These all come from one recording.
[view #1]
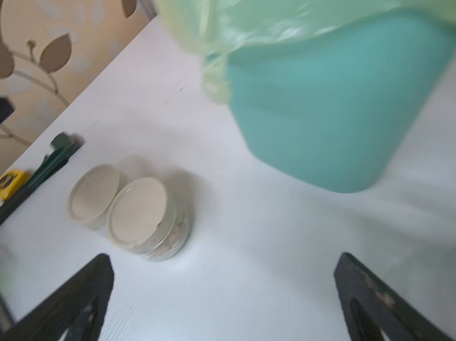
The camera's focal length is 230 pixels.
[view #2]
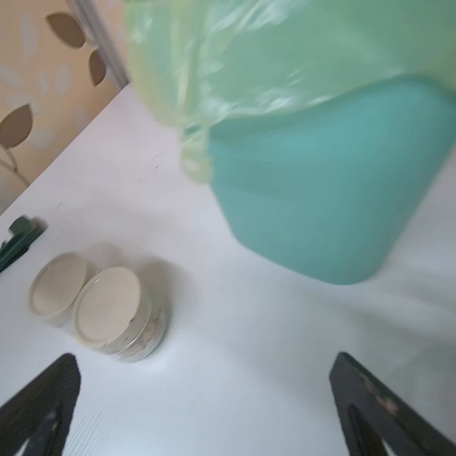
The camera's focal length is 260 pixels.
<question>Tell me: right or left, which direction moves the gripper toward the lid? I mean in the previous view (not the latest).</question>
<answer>left</answer>
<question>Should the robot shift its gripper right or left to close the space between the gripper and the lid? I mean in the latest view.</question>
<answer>left</answer>
